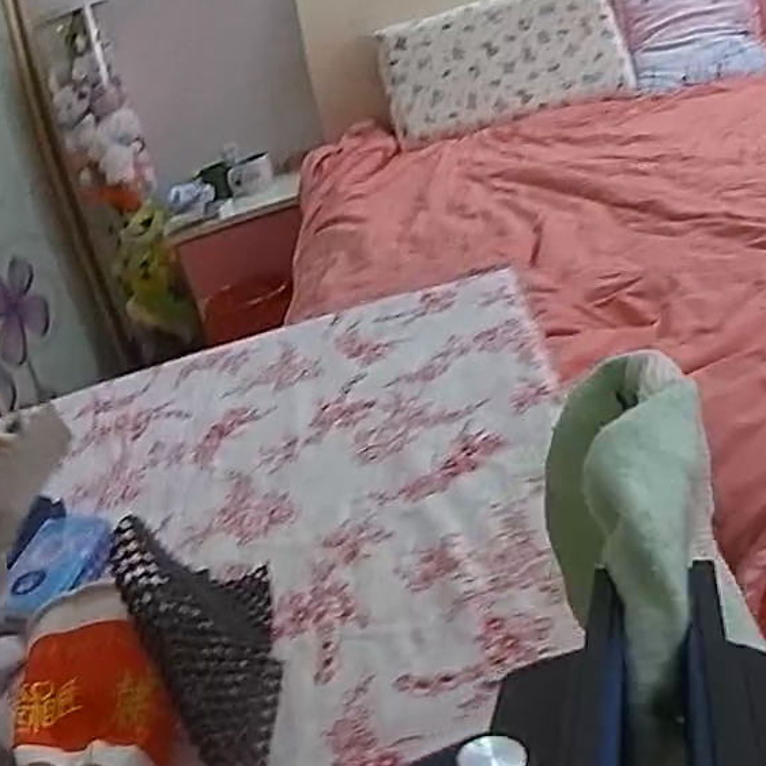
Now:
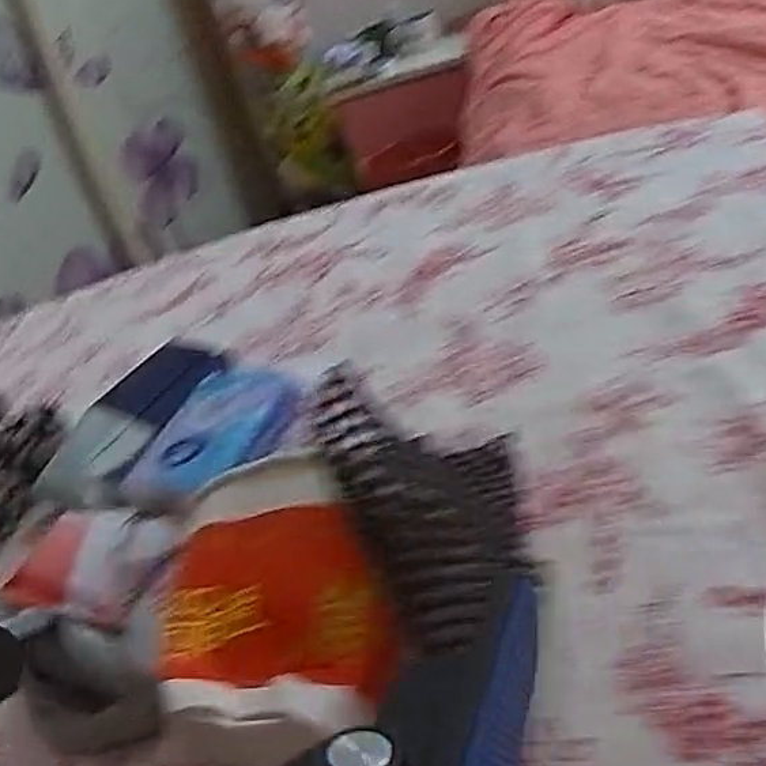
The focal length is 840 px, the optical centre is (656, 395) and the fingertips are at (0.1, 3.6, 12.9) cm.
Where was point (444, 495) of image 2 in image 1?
[206, 613]
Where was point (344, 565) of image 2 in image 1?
[133, 664]
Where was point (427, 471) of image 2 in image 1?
[195, 596]
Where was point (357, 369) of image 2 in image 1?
[143, 518]
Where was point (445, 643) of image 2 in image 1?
[201, 719]
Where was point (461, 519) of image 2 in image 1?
[218, 630]
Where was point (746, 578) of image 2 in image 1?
[425, 669]
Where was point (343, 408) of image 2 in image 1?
[129, 549]
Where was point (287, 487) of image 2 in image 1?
[95, 608]
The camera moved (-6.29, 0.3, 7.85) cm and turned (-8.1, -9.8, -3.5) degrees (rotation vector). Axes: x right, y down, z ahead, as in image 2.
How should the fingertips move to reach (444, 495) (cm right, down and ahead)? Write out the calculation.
Match in image 1: (206, 613)
Lens distortion: too large to triangulate
Depth by eye: about 21.9 cm
Right of the camera: about -5.7 cm
Down from the camera: about 2.7 cm
From the fingertips = (right, down, depth) - fingertips = (-5.7, 2.7, 21.9) - (0.1, 3.6, 12.9) = (-5.8, -0.9, 9.0) cm
Would the fingertips close on that exact spot? no
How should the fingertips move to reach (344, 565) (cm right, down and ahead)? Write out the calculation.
Match in image 1: (133, 664)
Lens distortion: too large to triangulate
Depth by eye: about 20.7 cm
Right of the camera: about -8.2 cm
Down from the camera: about 4.5 cm
From the fingertips = (right, down, depth) - fingertips = (-8.2, 4.5, 20.7) - (0.1, 3.6, 12.9) = (-8.3, 0.9, 7.8) cm
Would the fingertips close on that exact spot? no
